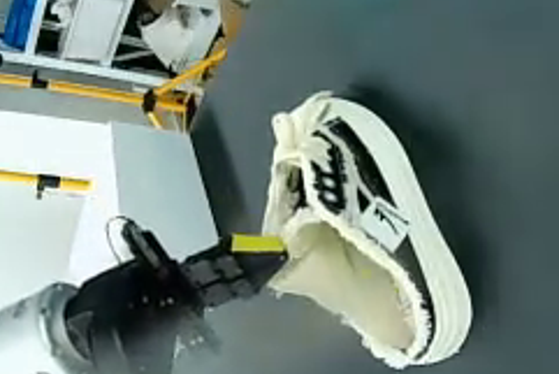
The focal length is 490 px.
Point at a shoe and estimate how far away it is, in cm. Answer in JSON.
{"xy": [346, 207], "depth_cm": 34.1}
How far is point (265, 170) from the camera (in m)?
0.59
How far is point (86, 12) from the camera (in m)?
2.13
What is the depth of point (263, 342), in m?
0.56
